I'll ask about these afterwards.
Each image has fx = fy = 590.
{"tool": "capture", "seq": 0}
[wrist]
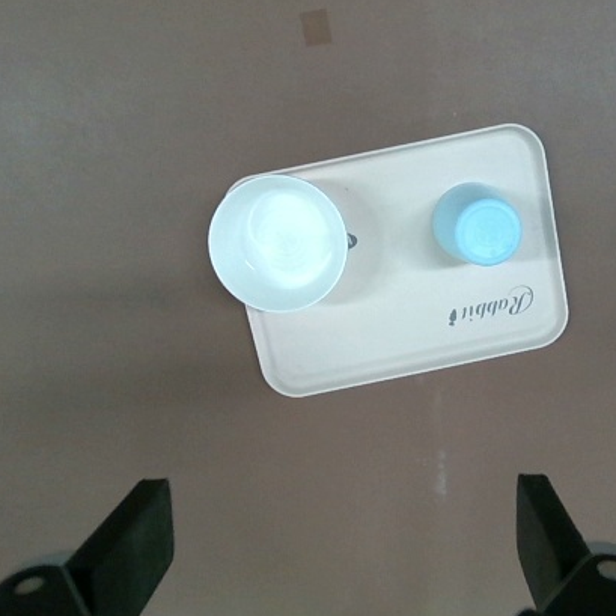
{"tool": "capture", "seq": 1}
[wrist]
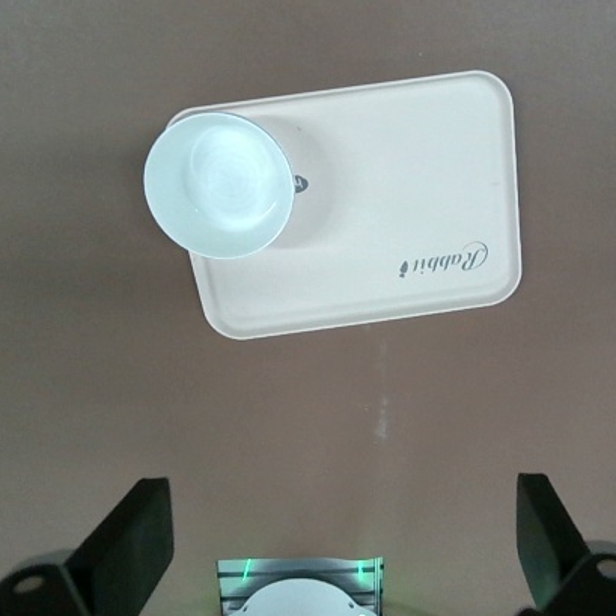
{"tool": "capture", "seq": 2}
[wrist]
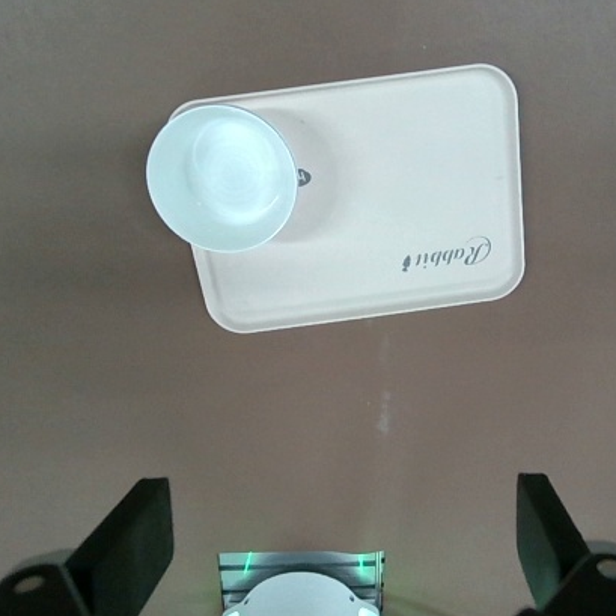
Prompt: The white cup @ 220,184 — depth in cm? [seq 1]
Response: That's 50.8 cm.

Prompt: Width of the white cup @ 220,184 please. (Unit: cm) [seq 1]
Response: 12.0 cm wide.

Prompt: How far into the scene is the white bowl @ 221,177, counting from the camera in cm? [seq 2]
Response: Its depth is about 50.6 cm.

